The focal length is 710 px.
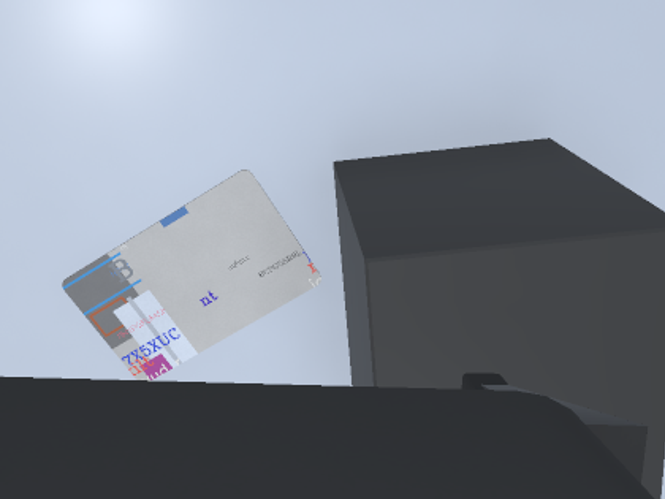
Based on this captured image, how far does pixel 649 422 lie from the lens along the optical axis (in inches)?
7.91

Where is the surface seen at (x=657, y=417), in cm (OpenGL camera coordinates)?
(8.6, -4.4, -20.0)

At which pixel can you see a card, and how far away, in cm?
[193, 278], 27.0 cm

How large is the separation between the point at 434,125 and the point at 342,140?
33 millimetres

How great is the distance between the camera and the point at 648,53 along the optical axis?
0.253 m

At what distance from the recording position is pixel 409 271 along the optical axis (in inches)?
7.00

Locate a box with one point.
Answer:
(512, 279)

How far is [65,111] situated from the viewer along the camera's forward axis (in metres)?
0.242

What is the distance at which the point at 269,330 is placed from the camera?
0.926 feet

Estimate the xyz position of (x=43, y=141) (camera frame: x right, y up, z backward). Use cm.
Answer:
(-10.3, 3.8, -24.6)

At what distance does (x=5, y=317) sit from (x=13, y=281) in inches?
0.64

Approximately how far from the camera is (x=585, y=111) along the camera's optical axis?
0.850ft

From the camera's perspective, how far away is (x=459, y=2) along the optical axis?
0.789 feet

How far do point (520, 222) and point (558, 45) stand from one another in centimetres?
9.1

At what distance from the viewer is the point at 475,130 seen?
0.258 m
